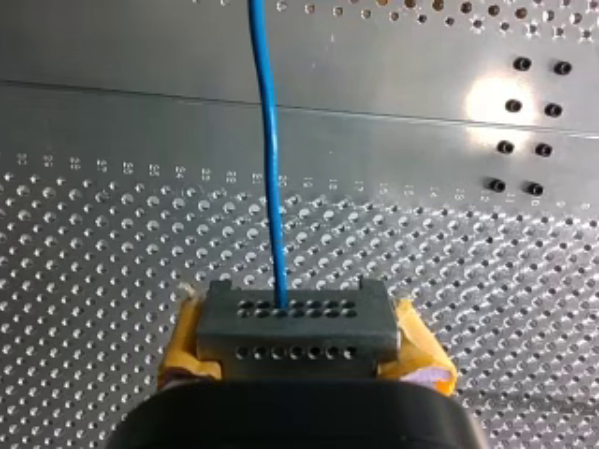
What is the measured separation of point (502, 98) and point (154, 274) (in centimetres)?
30.5

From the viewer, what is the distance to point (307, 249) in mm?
457

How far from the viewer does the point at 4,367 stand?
48.0cm

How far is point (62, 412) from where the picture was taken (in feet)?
1.625

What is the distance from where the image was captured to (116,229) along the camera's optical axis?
44.8cm

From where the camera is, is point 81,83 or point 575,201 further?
point 575,201

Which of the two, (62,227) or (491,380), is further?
(491,380)

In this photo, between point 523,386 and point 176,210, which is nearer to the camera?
point 176,210

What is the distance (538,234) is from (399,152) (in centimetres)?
13.3

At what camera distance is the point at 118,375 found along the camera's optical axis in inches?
19.06

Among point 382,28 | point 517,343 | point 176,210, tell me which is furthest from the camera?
point 517,343

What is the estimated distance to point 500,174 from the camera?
444 mm

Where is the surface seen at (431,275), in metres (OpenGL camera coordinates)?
(0.109, -0.043, -0.466)

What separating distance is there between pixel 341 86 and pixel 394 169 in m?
0.075

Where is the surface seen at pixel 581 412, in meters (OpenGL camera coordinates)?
(0.251, -0.168, -0.506)

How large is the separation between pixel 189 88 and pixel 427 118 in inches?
7.07

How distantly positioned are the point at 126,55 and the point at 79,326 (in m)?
0.225

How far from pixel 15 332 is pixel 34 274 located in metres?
0.057

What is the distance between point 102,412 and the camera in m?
0.494

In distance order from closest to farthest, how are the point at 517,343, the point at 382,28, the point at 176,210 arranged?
the point at 382,28, the point at 176,210, the point at 517,343

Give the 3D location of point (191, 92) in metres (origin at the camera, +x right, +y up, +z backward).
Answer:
(-0.080, 0.098, -0.421)

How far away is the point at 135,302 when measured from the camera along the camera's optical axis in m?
0.466

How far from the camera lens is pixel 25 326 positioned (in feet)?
1.540
